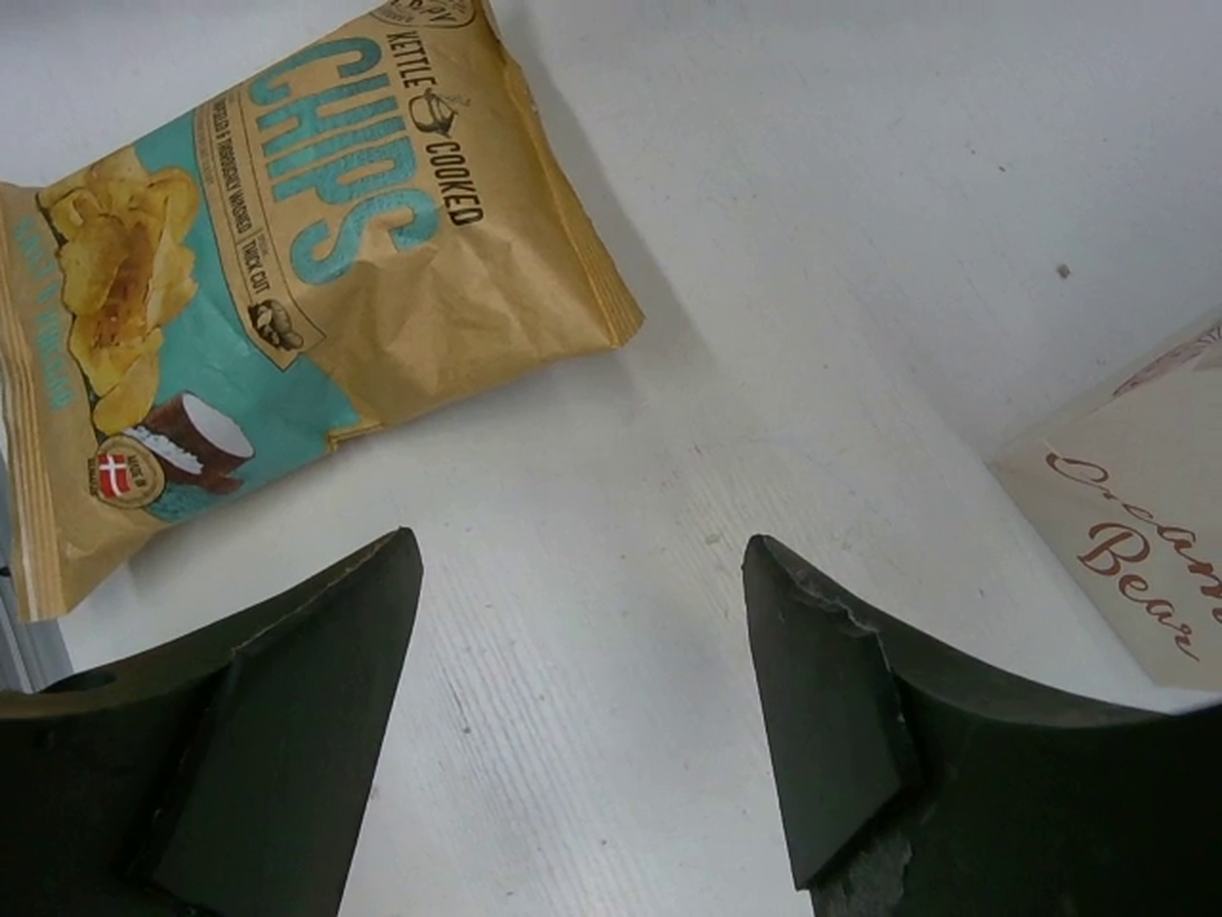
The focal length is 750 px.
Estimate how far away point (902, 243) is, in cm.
33.9
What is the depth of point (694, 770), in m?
0.307
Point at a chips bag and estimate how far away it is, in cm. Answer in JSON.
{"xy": [354, 243], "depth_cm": 25.7}
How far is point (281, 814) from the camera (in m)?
0.089
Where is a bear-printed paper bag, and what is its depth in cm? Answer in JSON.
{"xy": [1117, 486], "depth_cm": 24.8}
